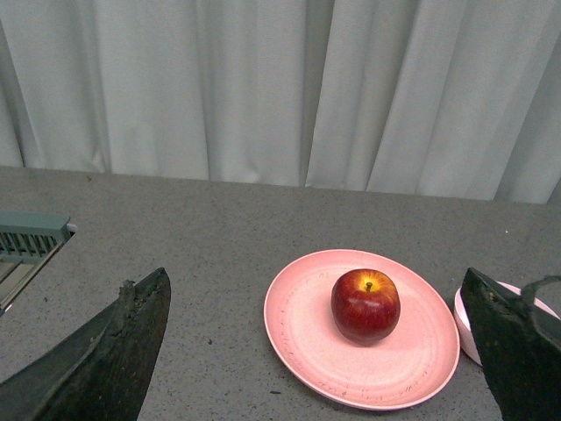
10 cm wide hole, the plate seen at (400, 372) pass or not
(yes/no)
No
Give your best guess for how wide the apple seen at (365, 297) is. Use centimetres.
About 7 cm across.
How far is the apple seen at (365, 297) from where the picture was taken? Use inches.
I'd say 15 in.
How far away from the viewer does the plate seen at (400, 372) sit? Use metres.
The camera is 0.38 m from the plate seen at (400, 372).
